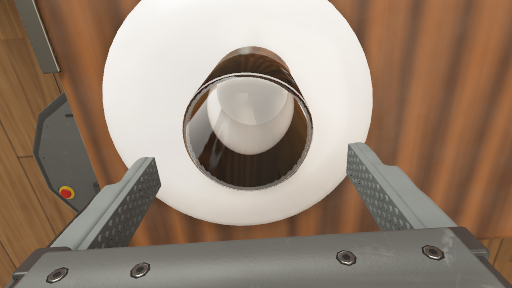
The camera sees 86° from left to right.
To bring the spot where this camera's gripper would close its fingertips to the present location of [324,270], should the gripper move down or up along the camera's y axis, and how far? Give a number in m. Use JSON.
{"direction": "down", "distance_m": 0.017}

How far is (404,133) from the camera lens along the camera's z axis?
28.4 cm

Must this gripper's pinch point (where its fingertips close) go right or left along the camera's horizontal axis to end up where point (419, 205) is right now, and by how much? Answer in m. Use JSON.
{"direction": "right", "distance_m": 0.062}

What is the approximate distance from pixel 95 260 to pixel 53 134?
0.934m

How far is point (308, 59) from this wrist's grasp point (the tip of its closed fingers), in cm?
12.3

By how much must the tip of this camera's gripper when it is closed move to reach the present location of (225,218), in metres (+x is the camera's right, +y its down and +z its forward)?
(-0.032, 0.072, 0.149)

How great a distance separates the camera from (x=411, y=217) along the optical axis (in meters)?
0.098

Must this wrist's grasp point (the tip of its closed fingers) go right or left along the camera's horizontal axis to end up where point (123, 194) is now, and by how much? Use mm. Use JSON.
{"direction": "left", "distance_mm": 57}

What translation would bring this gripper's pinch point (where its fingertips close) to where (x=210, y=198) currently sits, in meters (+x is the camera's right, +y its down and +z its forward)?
(-0.046, 0.046, 0.134)

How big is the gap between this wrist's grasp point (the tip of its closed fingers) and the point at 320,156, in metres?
0.131

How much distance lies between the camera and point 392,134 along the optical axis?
28.5 cm

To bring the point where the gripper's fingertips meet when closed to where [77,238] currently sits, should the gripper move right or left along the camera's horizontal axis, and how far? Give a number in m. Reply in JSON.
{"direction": "left", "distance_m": 0.061}

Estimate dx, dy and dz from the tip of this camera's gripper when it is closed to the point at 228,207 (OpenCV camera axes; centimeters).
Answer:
(-2.8, 5.7, 14.0)

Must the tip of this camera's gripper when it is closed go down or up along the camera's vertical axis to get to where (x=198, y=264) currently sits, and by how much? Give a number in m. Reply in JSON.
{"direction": "down", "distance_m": 0.017}

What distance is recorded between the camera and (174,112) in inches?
10.17

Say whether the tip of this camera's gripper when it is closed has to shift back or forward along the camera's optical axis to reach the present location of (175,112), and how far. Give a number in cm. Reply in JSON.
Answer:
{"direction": "forward", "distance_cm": 9.5}

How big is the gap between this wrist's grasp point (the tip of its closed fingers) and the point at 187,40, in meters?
0.133

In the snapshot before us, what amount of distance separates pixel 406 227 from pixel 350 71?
178 millimetres

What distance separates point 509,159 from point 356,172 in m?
0.263

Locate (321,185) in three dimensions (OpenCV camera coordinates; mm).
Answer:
(69, 44, 293)
